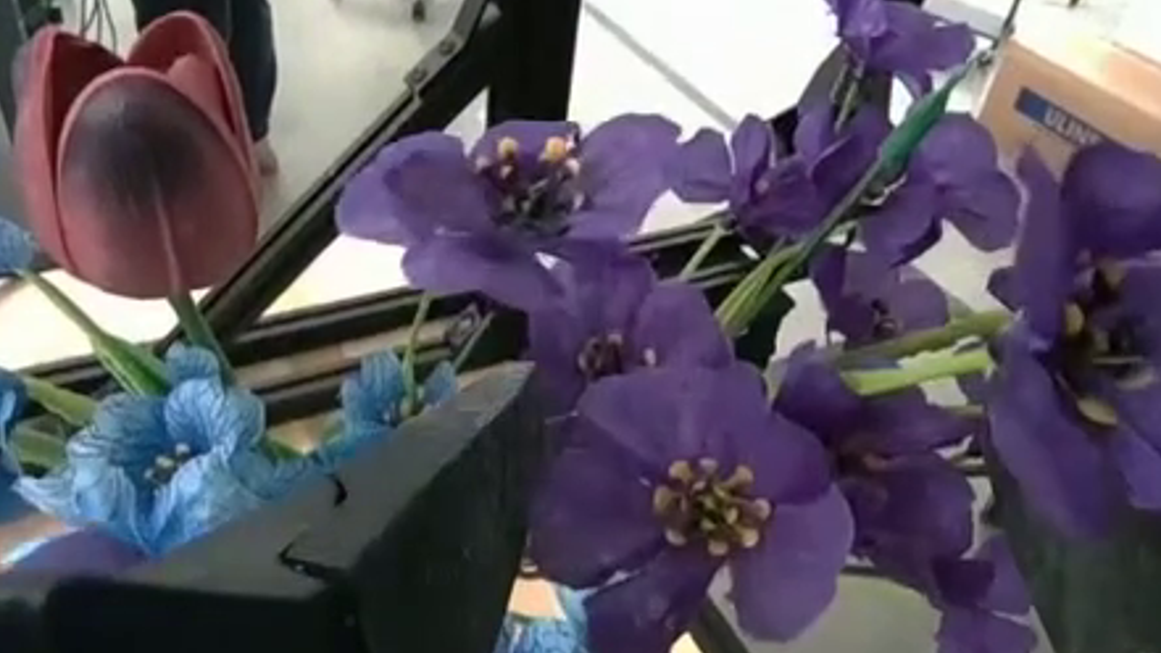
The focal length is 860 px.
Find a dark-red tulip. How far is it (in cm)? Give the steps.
Position in the image: (132, 143)
Edges: (124, 59), (150, 297)
Span in the image = √((150 - 124)² + (297 - 59)²) = 239 px
Physical span ≈ 3.9 cm
Depth = focal length · physical span / span in the image = 860 · 3.9 / 239 = 14.0 cm
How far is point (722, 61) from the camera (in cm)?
293.8
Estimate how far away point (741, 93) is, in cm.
277.3
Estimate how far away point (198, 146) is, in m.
0.13
